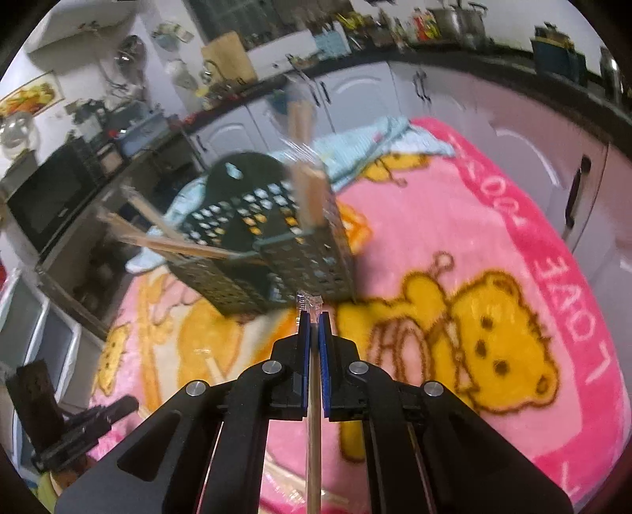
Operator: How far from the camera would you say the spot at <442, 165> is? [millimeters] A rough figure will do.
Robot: 349mm
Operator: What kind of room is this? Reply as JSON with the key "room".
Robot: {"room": "kitchen"}
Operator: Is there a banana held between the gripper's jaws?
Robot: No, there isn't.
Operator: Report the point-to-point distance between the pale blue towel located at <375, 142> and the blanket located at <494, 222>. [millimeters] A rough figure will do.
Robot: 289mm
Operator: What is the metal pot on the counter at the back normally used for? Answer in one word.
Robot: Cooking
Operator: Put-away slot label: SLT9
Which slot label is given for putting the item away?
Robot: The slot label given is SLT9.
